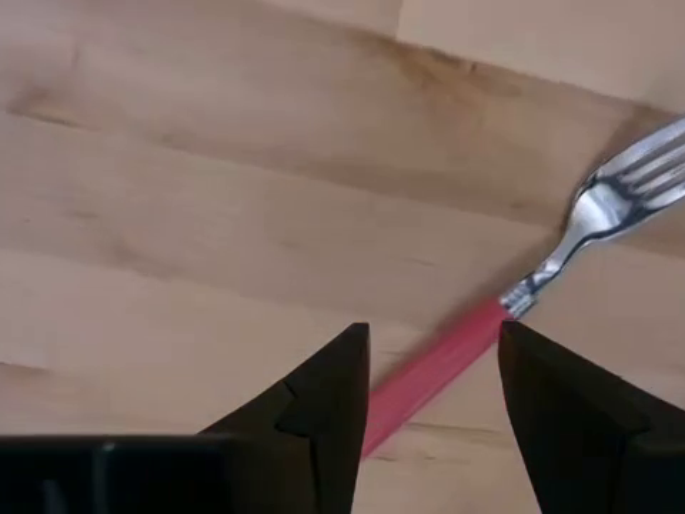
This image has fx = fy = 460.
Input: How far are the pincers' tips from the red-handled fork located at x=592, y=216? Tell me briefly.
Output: Measured at the fingertips, my distance to the red-handled fork located at x=592, y=216 is 3.0 inches.
